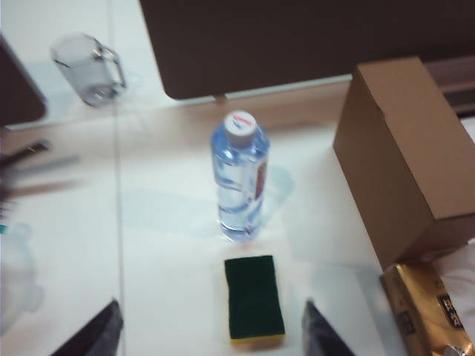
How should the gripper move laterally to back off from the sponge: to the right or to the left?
left

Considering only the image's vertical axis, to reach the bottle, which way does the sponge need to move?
up

